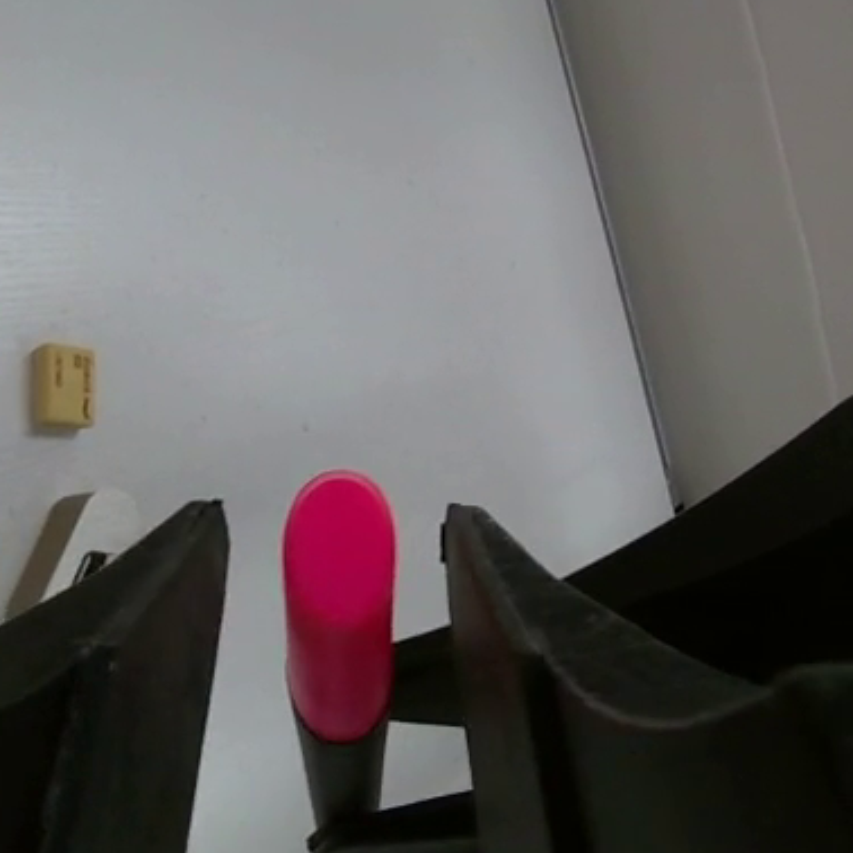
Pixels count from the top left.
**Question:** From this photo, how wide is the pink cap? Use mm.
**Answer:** 14 mm

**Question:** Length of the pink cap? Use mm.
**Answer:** 41 mm

